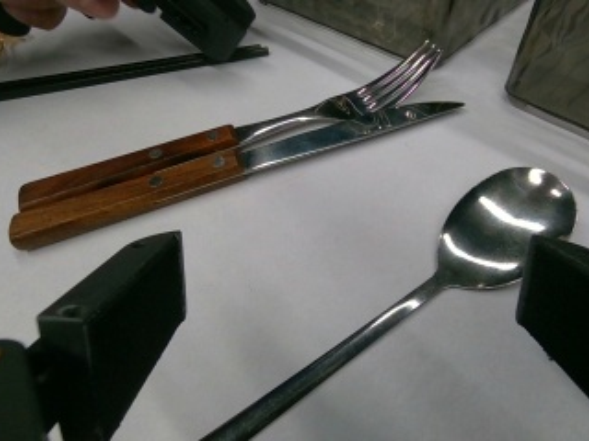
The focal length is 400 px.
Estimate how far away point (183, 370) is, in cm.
12.9
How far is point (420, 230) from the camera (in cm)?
15.2
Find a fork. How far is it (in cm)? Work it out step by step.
Position in the image: (383, 94)
Edge pixels: (24, 210), (433, 65)
Size in pixels = √((433 − 24)² + (210 − 65)²) = 434 px
True size ≈ 19.5 cm
Distance = focal length × true size / size in pixels = 400 × 19.5 / 434 = 18.0 cm
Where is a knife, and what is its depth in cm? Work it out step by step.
Position in the image: (57, 219)
Edge pixels: (10, 233), (389, 108)
Size in pixels = √((389 − 10)² + (233 − 108)²) = 399 px
True size ≈ 17.0 cm
Distance = focal length × true size / size in pixels = 400 × 17.0 / 399 = 17.0 cm
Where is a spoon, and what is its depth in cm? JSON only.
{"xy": [518, 206], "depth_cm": 13.3}
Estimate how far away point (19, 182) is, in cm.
19.0
